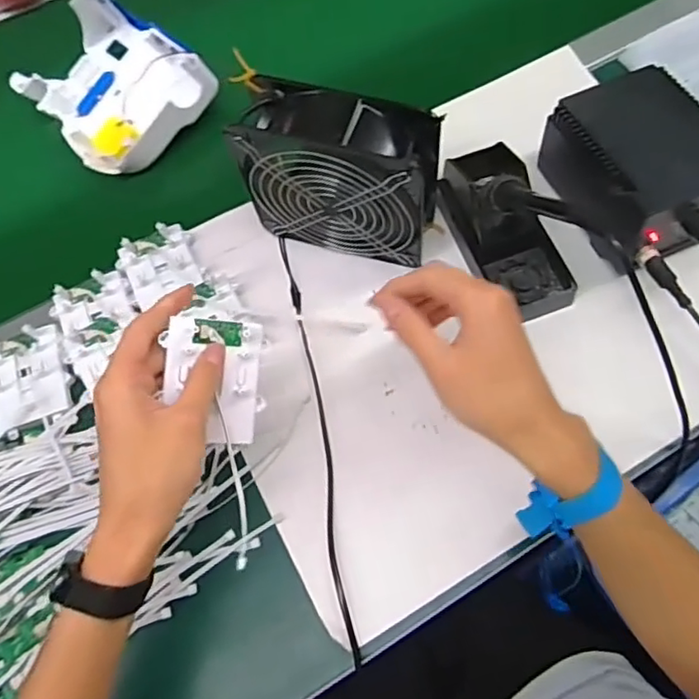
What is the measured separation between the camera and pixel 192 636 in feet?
1.433

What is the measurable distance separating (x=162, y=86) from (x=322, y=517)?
437 mm

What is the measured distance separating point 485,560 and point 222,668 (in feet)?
0.649

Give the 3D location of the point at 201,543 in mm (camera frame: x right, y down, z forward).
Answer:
(-108, 143, 458)

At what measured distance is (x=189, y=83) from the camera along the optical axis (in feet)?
1.906

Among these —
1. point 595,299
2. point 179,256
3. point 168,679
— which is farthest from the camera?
point 179,256

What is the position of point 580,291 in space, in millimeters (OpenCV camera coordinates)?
(195, -49, 487)

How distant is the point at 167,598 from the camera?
0.442 meters

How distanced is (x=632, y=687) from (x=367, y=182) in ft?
1.557

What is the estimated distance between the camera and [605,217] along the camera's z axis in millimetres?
496

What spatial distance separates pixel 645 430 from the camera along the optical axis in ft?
1.544

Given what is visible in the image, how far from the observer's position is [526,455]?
34.7 cm

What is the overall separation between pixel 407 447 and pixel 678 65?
468mm

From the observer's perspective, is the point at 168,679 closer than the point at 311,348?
Yes

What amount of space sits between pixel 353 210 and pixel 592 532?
0.949ft

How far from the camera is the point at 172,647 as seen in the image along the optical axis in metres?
0.435

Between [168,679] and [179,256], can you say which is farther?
[179,256]

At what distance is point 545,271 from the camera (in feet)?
1.639

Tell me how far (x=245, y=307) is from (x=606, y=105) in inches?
14.80

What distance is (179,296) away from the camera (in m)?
0.402

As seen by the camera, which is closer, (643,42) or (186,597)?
(186,597)

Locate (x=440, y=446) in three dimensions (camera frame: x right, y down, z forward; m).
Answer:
(0.072, 0.076, 0.468)

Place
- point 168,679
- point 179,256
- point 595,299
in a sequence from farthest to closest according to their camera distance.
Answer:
point 179,256, point 595,299, point 168,679
